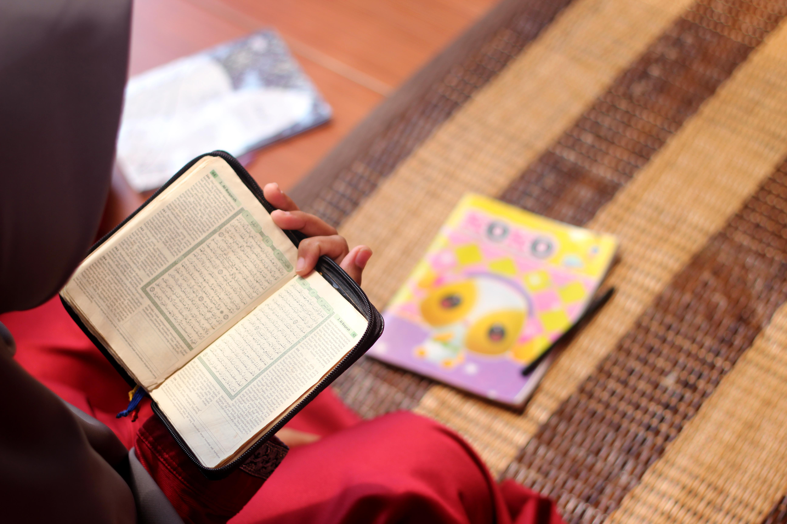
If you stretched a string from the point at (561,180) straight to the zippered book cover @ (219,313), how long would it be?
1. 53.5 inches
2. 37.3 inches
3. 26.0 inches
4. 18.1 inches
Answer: 4. 18.1 inches
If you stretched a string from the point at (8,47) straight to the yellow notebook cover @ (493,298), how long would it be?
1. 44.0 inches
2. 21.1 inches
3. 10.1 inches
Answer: 2. 21.1 inches
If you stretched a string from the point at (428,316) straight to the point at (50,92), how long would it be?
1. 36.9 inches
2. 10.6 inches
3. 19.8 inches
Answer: 3. 19.8 inches
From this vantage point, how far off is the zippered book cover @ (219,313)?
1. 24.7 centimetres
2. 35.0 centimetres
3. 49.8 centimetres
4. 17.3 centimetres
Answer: 3. 49.8 centimetres
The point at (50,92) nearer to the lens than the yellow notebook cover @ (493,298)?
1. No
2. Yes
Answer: 2. Yes
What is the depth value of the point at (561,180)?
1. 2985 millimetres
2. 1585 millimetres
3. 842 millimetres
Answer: 3. 842 millimetres
